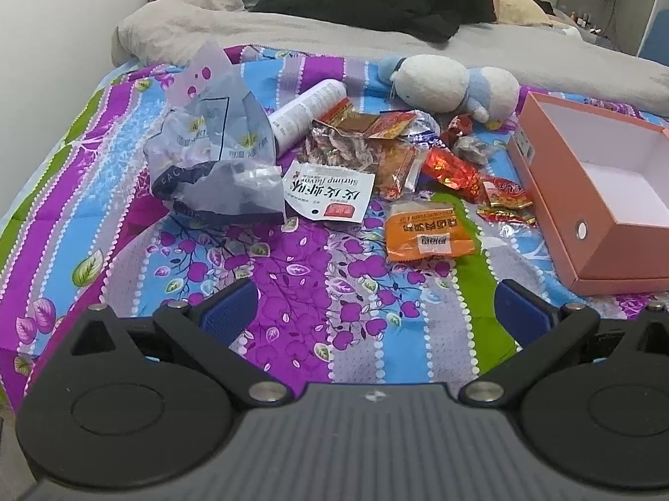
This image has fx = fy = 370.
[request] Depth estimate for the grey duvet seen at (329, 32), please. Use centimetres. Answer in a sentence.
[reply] The camera sees the grey duvet seen at (329, 32) at a depth of 78.9 centimetres.
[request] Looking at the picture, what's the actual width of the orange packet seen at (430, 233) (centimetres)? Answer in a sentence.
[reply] The orange packet seen at (430, 233) is approximately 8.8 centimetres in width.
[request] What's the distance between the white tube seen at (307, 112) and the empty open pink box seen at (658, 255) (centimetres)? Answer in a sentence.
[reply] distance from the white tube seen at (307, 112) to the empty open pink box seen at (658, 255) is roughly 52.5 centimetres
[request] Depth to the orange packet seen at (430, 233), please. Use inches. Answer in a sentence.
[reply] Relative to the camera, the orange packet seen at (430, 233) sits at a depth of 15.6 inches.
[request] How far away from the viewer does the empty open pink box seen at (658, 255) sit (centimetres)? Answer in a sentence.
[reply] The z-distance from the camera to the empty open pink box seen at (658, 255) is 34.0 centimetres.
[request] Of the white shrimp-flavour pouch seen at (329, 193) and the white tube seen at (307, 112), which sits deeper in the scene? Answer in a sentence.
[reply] Of the pair the white shrimp-flavour pouch seen at (329, 193) and the white tube seen at (307, 112), the one farther out is the white tube.
